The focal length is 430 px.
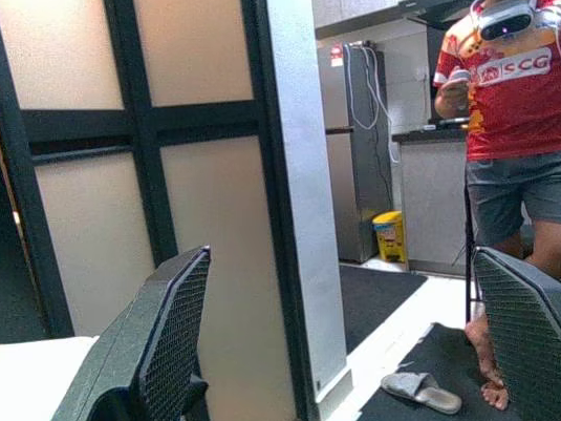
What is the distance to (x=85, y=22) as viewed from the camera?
2.517 ft

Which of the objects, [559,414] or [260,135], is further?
[260,135]

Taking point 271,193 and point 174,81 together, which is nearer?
point 174,81

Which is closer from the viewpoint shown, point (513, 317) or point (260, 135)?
point (513, 317)

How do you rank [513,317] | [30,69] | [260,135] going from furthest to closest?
1. [260,135]
2. [30,69]
3. [513,317]

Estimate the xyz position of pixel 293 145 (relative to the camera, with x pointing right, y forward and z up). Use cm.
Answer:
(3.5, 109.9, 17.1)

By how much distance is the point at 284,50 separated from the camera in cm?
106.0

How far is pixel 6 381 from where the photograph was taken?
0.278m

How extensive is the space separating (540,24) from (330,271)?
88.6 cm

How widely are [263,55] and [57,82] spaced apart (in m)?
0.458

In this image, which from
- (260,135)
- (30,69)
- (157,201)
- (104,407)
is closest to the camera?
(104,407)

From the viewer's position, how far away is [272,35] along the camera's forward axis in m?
1.023

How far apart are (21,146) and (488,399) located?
1281 millimetres

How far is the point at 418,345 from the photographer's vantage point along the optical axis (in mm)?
1492

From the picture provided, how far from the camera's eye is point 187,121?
3.012 ft

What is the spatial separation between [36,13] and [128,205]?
357mm

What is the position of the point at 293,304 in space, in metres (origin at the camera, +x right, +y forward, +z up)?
(0.035, 1.117, -0.245)

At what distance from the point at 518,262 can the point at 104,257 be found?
0.818 m

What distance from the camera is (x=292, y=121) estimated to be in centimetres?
109.1

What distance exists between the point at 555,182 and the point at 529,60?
34.2cm

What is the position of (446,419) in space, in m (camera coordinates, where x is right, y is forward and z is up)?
(0.457, 1.151, -0.573)

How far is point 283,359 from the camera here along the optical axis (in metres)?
1.150

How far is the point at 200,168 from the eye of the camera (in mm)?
951
